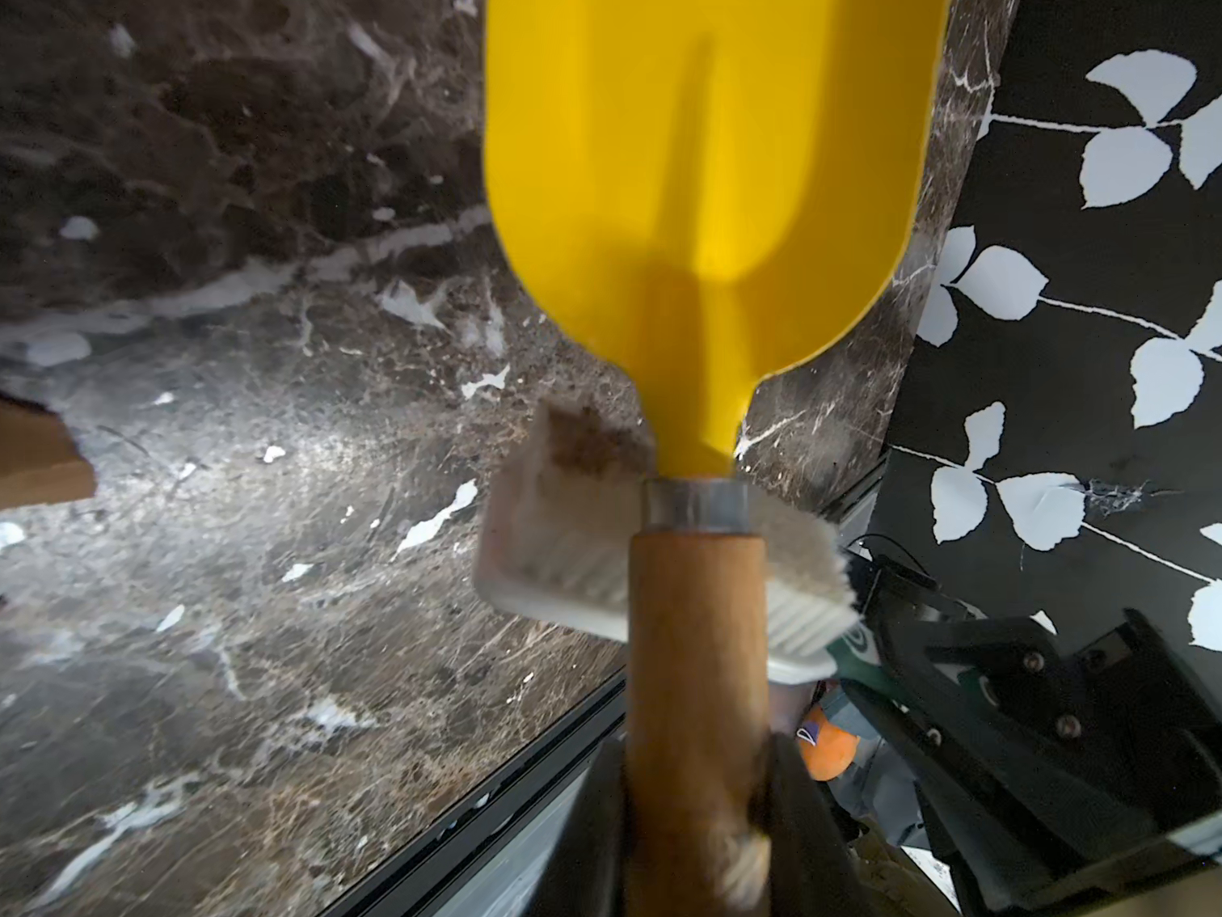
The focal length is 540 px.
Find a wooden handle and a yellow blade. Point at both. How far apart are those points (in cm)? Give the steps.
Wooden handle: pixel (694, 887), depth ≈ 7.0 cm
Yellow blade: pixel (710, 119), depth ≈ 8.9 cm
Gap in the image plane ≈ 10.3 cm
Depth gap = 8.9 − 7.0 = 1.9 cm
Straight-line distance = √(gap in the image plane² + depth gap²) = √(10.3² + 1.9²) = 10.5 cm
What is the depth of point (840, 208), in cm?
9.1
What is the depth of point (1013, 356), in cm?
68.2
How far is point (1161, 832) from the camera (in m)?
0.14
